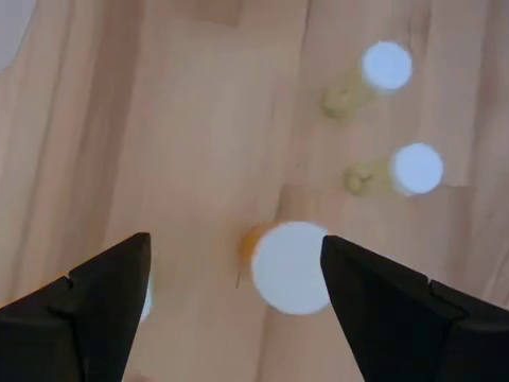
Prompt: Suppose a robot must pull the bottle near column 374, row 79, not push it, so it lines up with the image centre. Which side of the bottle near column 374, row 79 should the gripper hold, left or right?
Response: left

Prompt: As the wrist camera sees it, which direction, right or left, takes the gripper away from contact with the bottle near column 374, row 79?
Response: left

